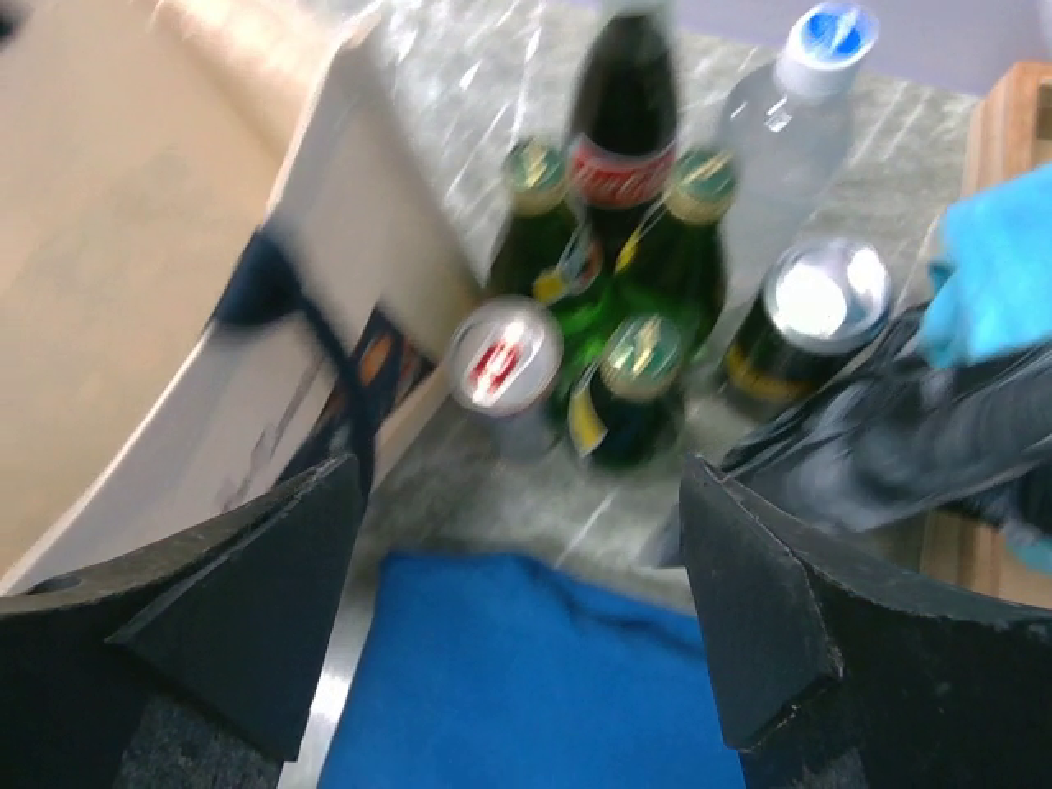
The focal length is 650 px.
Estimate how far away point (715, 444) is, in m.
0.416
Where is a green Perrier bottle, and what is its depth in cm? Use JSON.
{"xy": [618, 419], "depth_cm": 29.1}
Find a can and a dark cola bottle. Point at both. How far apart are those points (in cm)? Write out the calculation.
Can: pixel (505, 349), depth ~ 29.9 cm
Dark cola bottle: pixel (627, 110), depth ~ 28.5 cm
Difference across the image ~ 11.8 cm
Depth difference = 29.9 - 28.5 = 1.4 cm
Straight-line distance = sqrt(difference across the image**2 + depth difference**2) = sqrt(11.8**2 + 1.4**2) = 11.9 cm
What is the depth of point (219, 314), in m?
0.179
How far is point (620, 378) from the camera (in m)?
0.246
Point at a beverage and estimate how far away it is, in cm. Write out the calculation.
Location: (786, 119)
Opposite edges: (721, 112), (830, 177)
Size in the image = sqrt((830 - 721)**2 + (177 - 112)**2) = 127 px
True size ~ 5.9 cm
Distance = focal length * true size / size in the image = 650 * 5.9 / 127 = 30.2 cm
